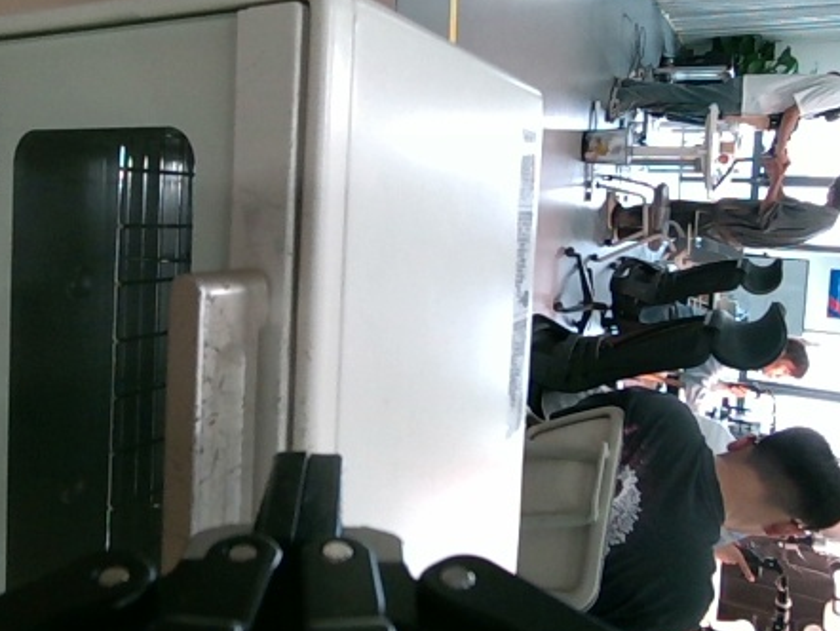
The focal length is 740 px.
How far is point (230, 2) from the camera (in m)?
0.207
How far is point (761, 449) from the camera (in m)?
1.390
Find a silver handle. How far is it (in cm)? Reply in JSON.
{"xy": [215, 411], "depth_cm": 18.6}
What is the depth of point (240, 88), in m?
0.207
